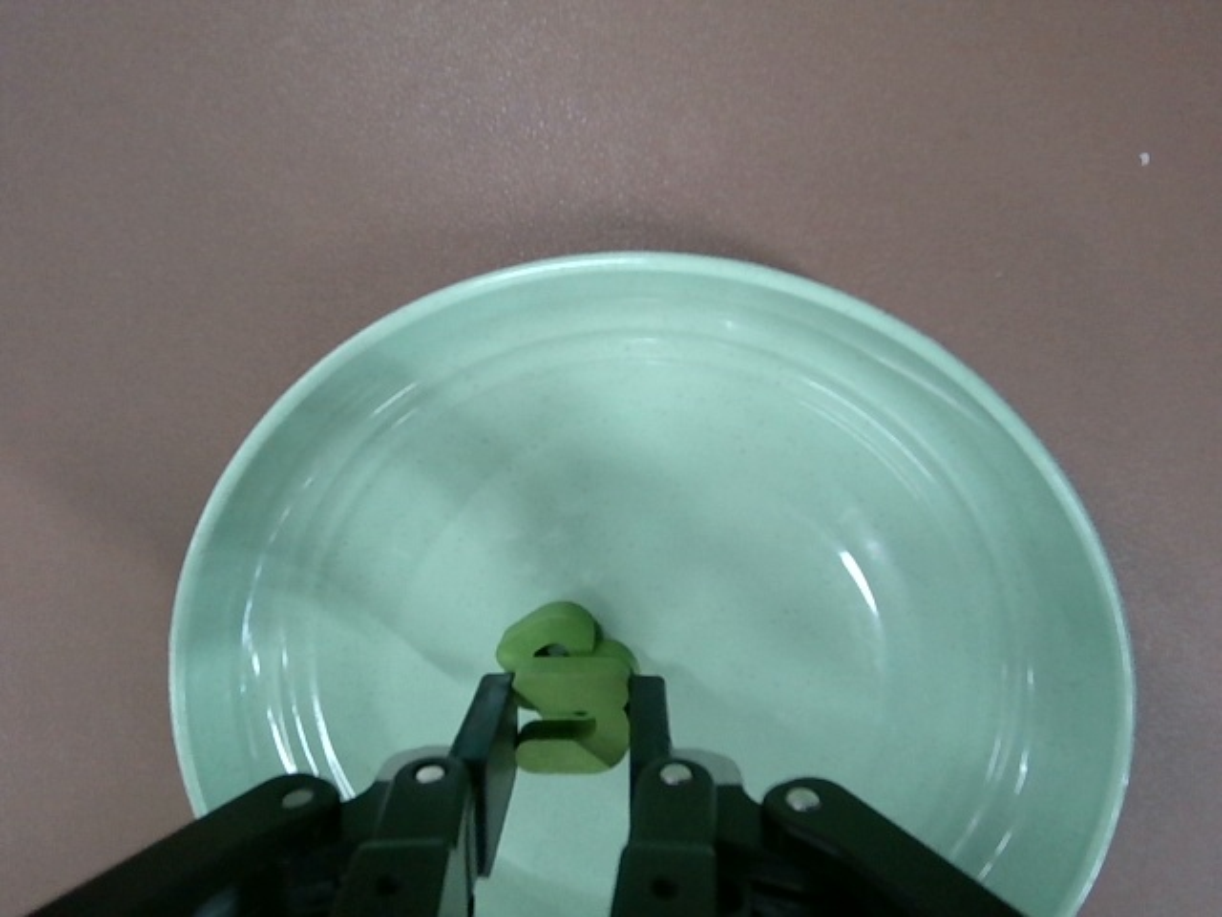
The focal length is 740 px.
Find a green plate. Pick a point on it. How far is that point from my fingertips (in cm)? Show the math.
Where the fingertips would meet: at (570, 746), depth ≈ 16.4 cm
Green plate: at (707, 449), depth ≈ 16.3 cm
Forward = object depth - fingertip depth = 16.3 - 16.4 = -0.1 cm
Right of the fingertips ≈ 3.0 cm
Down from the fingertips ≈ -6.6 cm
Total distance = √(forward² + right² + down²) = √((-0.1)² + 3.0² + (-6.6)²) = 7.3 cm
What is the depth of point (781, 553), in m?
0.167
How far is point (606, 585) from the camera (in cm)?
17.2
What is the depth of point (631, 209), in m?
0.156
